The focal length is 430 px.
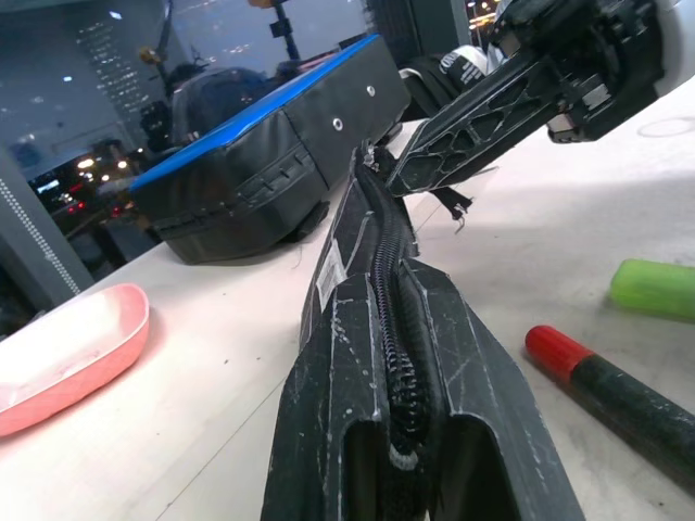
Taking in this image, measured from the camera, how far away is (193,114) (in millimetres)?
1024

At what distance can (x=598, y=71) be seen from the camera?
153 mm

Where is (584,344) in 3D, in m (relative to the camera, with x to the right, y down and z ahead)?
(0.106, 0.037, 0.193)

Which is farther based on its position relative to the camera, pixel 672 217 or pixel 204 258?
pixel 204 258

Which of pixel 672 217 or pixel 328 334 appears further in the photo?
pixel 672 217

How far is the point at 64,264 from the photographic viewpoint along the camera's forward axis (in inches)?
26.23

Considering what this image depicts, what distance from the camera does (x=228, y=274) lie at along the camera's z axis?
1.331ft

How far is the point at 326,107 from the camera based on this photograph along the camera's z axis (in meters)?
0.45

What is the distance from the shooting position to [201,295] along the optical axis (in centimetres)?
38.2

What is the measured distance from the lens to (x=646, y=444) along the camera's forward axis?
14.3cm

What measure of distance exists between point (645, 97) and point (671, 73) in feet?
0.03

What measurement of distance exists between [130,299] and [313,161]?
8.15 inches

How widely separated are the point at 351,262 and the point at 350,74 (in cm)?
42.0

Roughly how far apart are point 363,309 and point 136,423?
0.779 feet

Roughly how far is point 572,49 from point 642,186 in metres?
0.19

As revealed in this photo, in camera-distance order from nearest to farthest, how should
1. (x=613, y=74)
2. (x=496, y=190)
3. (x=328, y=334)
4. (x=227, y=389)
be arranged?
(x=328, y=334) < (x=613, y=74) < (x=227, y=389) < (x=496, y=190)

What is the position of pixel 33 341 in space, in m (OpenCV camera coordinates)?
(-0.250, 0.062, 0.333)

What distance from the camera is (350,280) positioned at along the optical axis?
0.263 ft

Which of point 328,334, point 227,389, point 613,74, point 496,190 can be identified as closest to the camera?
point 328,334

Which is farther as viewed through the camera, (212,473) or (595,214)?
(595,214)

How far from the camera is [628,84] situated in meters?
0.15

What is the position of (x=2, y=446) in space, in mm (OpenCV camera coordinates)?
(-223, 118, 272)

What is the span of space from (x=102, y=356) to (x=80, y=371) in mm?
15
